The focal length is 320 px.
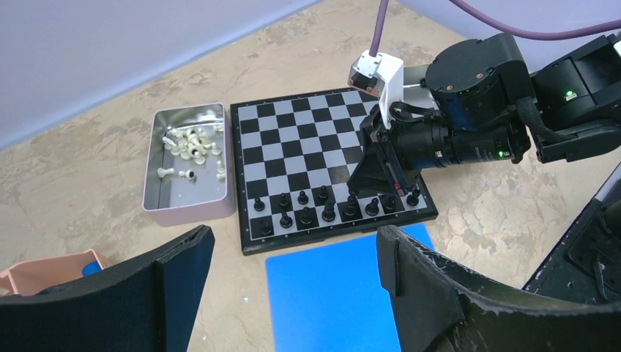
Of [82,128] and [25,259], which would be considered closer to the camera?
[25,259]

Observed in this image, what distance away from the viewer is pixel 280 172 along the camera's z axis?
19.11 inches

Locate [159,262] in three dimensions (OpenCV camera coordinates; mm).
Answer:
(-47, 25, 94)

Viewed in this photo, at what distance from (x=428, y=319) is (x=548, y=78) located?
0.268 meters

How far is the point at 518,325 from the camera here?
5.2 centimetres

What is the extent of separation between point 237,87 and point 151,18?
202 millimetres

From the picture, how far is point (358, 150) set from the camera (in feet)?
1.668

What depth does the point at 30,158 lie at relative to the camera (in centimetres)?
52.1

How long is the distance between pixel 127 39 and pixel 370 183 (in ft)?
1.732

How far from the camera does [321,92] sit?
581 millimetres

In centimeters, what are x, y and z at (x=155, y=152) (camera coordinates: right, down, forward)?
(-24.7, -4.1, 48.5)

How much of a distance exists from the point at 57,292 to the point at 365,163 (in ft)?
1.136

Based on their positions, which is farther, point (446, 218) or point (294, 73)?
point (294, 73)

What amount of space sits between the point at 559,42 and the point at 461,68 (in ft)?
1.823

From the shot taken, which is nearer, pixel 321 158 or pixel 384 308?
pixel 384 308

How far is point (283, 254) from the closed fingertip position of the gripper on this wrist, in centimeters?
29.2

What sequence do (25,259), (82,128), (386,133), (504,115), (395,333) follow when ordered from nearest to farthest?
(504,115) → (386,133) → (395,333) → (25,259) → (82,128)

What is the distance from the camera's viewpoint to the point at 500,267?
1.387 feet

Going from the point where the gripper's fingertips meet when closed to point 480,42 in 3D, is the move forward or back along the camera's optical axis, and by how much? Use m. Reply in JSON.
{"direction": "forward", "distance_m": 0.098}

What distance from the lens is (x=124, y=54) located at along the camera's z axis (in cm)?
59.4

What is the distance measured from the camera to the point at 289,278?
0.411m

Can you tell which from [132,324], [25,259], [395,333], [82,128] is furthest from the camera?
[82,128]

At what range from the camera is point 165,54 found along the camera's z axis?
0.647 metres

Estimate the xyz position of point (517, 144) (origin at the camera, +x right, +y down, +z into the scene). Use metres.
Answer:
(0.186, -0.032, 0.286)

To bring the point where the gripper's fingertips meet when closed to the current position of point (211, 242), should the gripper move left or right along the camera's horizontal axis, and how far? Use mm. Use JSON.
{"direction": "left", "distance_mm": 40}

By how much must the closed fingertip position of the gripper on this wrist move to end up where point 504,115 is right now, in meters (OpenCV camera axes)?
(0.167, -0.078, 0.114)

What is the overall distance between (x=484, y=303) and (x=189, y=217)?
0.435m
